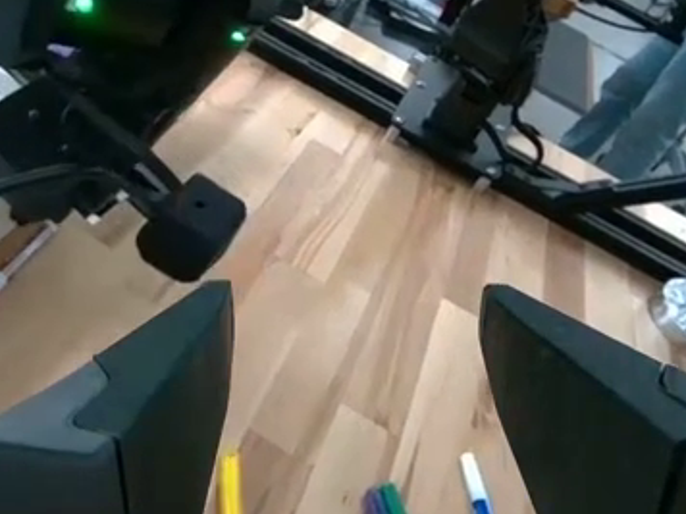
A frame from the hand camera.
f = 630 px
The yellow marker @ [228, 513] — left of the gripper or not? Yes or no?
Yes.

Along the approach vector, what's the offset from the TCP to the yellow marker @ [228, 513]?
I'd say 0.144 m.

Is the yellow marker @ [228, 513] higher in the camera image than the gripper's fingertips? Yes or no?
No.

